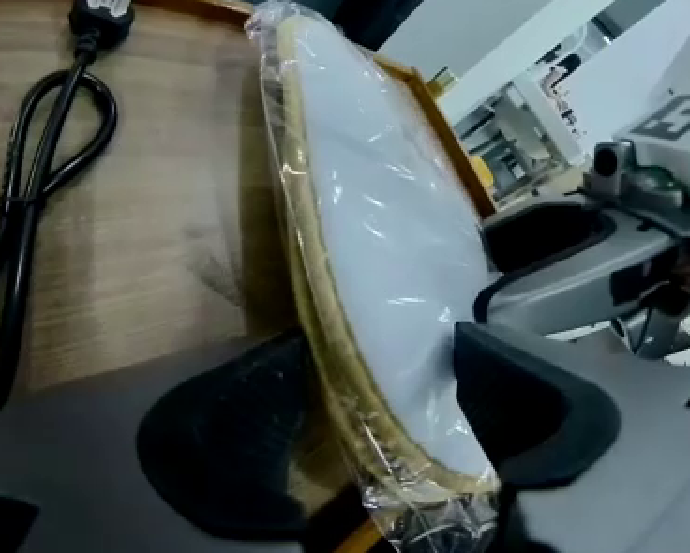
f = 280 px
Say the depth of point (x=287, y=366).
roughly 3.5 in

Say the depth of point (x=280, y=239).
roughly 5.3 in

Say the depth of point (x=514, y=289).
roughly 4.1 in

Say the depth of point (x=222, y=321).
roughly 4.5 in

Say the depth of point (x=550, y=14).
roughly 12.1 in

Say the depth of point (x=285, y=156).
roughly 4.0 in

